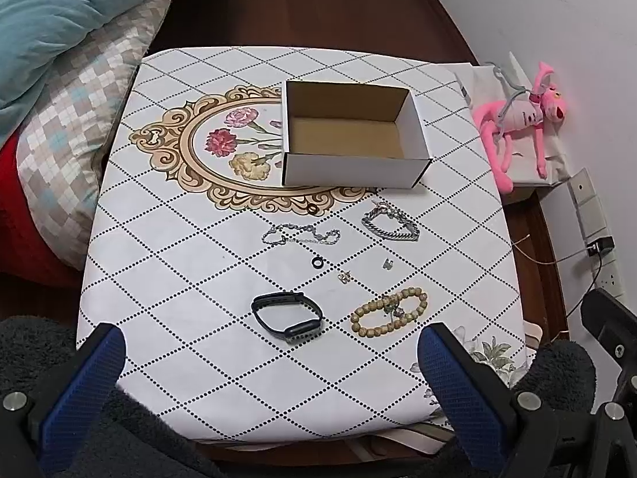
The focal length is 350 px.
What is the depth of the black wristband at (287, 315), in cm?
37.9
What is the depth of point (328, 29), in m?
1.264
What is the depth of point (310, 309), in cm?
38.2
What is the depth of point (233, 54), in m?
0.552
